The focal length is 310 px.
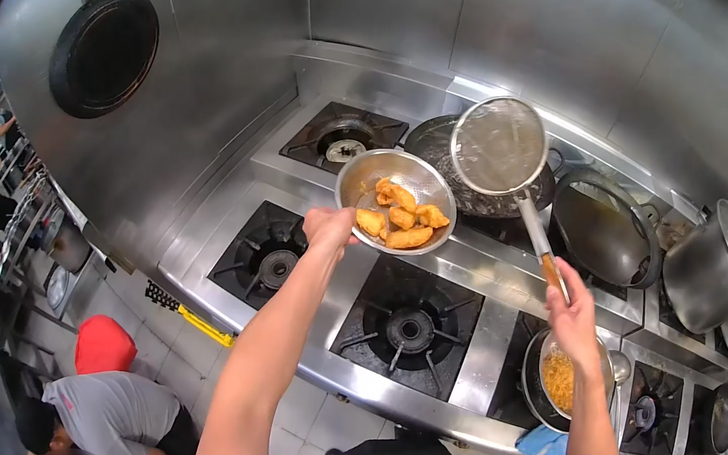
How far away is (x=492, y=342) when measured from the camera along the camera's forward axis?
683mm

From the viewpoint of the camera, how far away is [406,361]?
66.5 cm

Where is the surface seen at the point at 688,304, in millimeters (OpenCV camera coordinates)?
(978, 216, 530)

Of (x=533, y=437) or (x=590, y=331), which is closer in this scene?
(x=590, y=331)

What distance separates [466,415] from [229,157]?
1000 mm

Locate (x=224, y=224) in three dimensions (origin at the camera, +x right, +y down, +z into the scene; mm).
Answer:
(-433, -16, 893)

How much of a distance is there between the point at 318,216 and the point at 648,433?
3.513ft

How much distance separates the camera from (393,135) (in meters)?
0.912

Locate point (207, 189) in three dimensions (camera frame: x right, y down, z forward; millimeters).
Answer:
(-504, -128, 899)

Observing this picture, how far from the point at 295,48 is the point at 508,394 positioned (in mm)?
1280

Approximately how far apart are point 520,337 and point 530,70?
2.488 ft

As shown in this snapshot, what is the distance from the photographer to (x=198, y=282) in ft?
2.641

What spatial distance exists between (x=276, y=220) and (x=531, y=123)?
701mm

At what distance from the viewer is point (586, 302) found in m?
0.328

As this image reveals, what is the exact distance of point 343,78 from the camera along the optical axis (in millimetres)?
1119

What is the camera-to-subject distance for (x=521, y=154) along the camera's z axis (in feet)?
1.610

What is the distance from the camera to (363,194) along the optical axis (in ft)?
2.101

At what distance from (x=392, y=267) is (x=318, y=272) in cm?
43.1

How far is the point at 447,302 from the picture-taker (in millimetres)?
761
